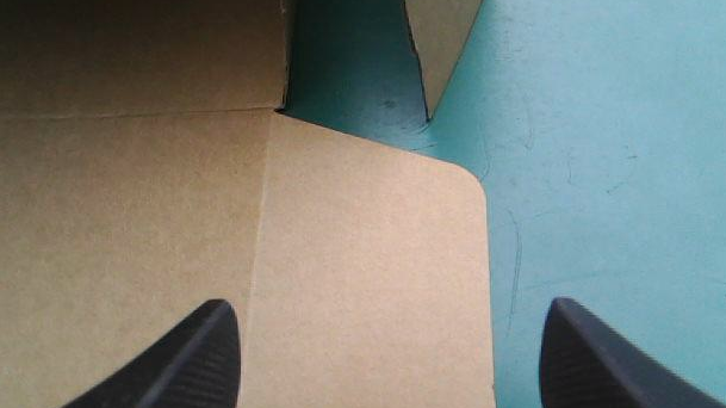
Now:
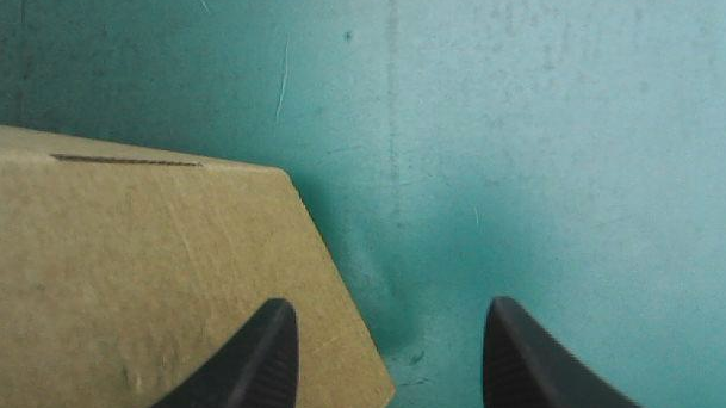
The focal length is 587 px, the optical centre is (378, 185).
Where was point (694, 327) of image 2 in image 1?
[696, 63]
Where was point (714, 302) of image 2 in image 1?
[710, 41]
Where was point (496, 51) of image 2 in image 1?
out of view
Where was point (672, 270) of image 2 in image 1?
[666, 20]
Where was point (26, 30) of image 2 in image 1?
out of view
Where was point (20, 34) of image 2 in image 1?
out of view
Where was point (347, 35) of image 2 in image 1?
out of view
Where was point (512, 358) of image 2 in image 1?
on the gripper
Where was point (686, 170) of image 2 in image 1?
out of view
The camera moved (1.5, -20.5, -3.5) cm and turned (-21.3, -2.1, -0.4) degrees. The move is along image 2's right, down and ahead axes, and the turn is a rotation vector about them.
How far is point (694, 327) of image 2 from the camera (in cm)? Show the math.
In image 1: (696, 63)
Lens distortion: small
With the camera's turn undone = (696, 63) rotated by (21.3, 2.1, 0.4) degrees = (784, -200)
Parallax in y = -200 - 327 = -527 px
Pixels from centre = -200 - 185 = -385 px
Depth = (focal length * move down - pixels from centre * move ahead) / parallax = (587 * (-20.5) - (-385) * (-3.5)) / (-527) = (-12033.5 - 1347.5) / (-527) = -13381 / (-527) = 25.4 cm
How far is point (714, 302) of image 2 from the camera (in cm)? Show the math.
In image 1: (710, 41)
Lens distortion: small
With the camera's turn undone = (710, 41) rotated by (21.3, 2.1, 0.4) degrees = (808, -232)
Parallax in y = -232 - 302 = -534 px
Pixels from centre = -232 - 185 = -417 px
Depth = (focal length * move down - pixels from centre * move ahead) / parallax = (587 * (-20.5) - (-417) * (-3.5)) / (-534) = (-12033.5 - 1459.5) / (-534) = -13493 / (-534) = 25.3 cm
